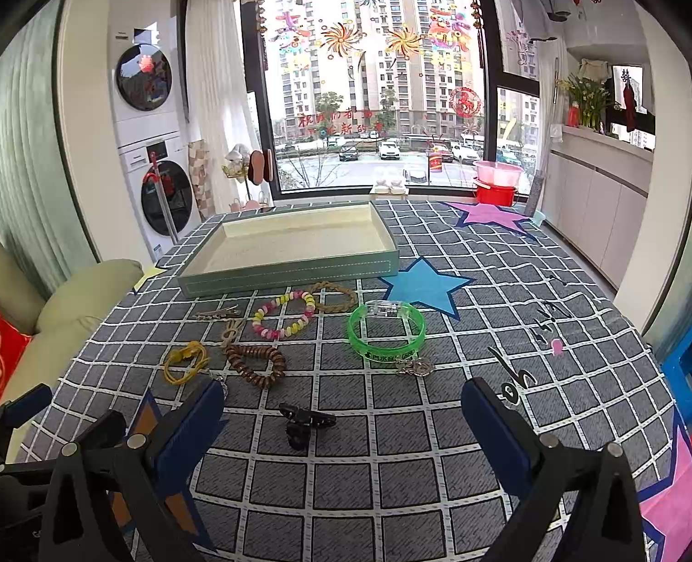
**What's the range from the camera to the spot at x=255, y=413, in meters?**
About 0.196 meters

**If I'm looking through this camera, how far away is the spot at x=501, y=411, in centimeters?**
About 7.4 centimeters

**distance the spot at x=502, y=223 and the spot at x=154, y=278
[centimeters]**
About 65.9 centimeters

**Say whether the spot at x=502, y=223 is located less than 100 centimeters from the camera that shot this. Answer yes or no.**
Yes

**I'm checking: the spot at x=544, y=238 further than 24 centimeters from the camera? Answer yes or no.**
Yes

